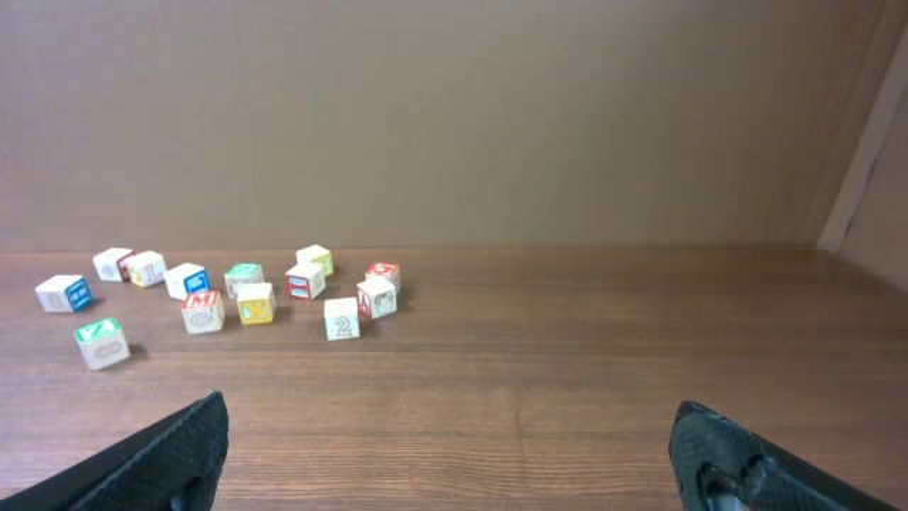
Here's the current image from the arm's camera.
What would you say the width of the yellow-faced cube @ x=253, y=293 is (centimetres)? 3.5 cm
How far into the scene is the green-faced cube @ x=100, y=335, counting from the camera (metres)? 0.394 m
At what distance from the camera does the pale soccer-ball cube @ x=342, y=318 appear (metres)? 0.431 m
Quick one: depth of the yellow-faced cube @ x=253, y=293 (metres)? 0.462 m
